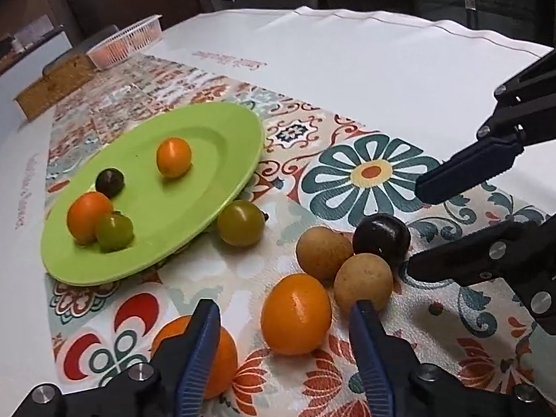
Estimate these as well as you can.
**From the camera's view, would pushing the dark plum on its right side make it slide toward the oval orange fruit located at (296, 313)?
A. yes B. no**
A

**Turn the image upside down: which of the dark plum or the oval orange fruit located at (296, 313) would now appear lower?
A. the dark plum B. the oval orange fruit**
A

